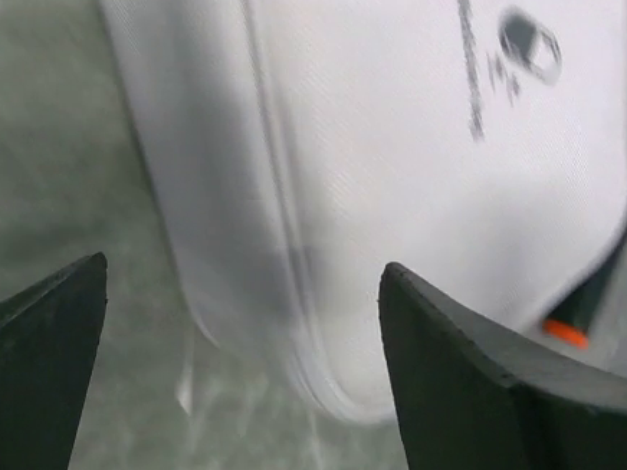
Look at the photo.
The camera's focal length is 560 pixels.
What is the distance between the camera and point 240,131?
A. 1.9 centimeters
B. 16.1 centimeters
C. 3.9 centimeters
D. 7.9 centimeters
B
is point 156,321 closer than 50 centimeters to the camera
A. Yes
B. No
A
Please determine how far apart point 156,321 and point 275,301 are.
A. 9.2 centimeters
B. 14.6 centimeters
A
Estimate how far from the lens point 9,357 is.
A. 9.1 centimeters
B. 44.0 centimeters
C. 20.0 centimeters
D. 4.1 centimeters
A
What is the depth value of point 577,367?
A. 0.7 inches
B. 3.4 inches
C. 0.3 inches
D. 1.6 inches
B
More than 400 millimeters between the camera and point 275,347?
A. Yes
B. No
B
